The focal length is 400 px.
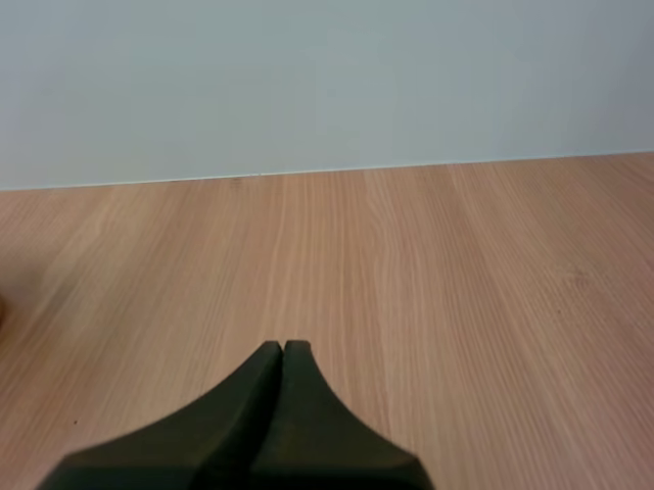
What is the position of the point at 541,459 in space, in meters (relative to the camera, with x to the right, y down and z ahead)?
(0.102, 0.102, 0.189)

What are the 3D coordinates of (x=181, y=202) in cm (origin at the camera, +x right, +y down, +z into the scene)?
(-14.5, -4.5, 38.6)

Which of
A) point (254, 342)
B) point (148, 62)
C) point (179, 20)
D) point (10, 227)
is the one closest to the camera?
point (254, 342)

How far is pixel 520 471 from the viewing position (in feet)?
0.610

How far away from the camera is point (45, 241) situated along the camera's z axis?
353 mm

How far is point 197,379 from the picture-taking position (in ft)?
0.776

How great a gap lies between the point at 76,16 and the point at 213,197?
0.178 meters

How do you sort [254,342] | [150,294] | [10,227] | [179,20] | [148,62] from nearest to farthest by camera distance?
[254,342], [150,294], [179,20], [148,62], [10,227]

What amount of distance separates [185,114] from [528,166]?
0.335m

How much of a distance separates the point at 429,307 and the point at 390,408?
77 millimetres

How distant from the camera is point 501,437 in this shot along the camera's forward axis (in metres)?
0.198

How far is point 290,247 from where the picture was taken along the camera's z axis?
0.323 meters

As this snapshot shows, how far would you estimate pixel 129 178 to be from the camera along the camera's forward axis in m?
0.418

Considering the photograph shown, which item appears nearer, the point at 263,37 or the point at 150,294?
the point at 150,294

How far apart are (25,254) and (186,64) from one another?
217mm

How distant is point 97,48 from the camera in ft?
1.082

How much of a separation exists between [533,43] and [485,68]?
0.132 ft

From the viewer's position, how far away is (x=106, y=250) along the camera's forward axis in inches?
13.24

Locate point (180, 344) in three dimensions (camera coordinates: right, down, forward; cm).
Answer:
(-9.7, 6.2, 25.7)

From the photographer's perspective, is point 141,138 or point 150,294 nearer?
point 150,294

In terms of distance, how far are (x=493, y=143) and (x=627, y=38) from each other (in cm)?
12.7

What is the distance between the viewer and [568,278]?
0.275 metres

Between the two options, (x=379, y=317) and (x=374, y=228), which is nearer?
(x=379, y=317)
